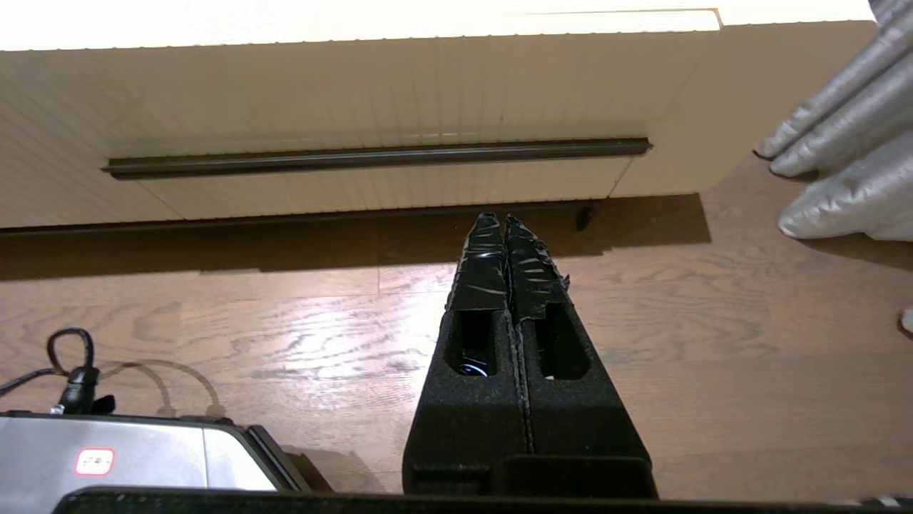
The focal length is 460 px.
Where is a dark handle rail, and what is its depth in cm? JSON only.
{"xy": [378, 157], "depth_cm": 49.8}
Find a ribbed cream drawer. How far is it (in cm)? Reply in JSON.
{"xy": [371, 107], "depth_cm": 43.2}
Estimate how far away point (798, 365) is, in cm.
69.0
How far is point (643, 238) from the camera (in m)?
0.77
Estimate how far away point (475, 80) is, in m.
0.40
